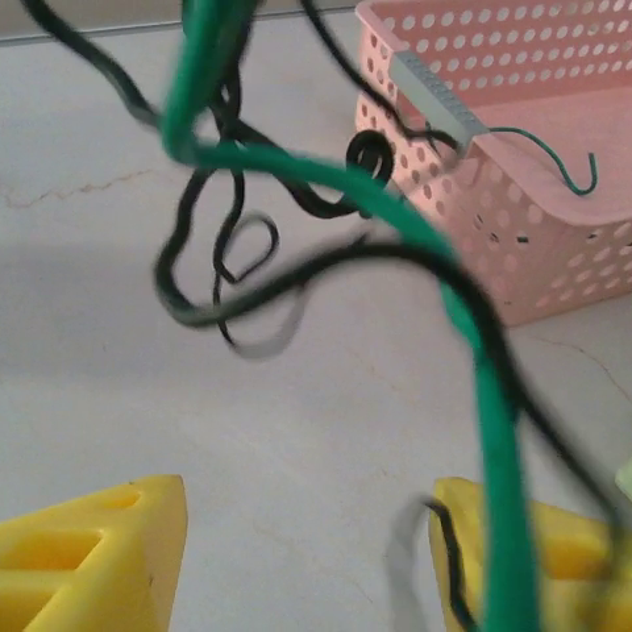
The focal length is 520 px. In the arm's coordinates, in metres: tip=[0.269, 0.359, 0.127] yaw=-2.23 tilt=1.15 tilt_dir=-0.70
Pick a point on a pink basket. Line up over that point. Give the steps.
Pink basket: at (562, 71)
Where the gripper would land: (274, 612)
Error right in the picture ≈ 0.208 m
Error up in the picture ≈ 0.371 m
Picture right, in the arm's axes = (cos(yaw), sin(yaw)) = (cos(-2.23), sin(-2.23)) = (-0.612, -0.790)
Picture up, in the arm's axes = (-sin(yaw), cos(yaw)) = (0.790, -0.612)
Move = error right · picture right + error up · picture up = 0.208 · (-0.612, -0.790) + 0.371 · (0.790, -0.612) = (0.166, -0.391) m
Target = tip + move = (0.269, 0.359) + (0.166, -0.391) = (0.435, -0.032) m
Length of the move = √(0.166² + (-0.391)²) = 0.425 m
Lined up before the move (within 0.02 m)? 0.425 ≥ 0.02, so no
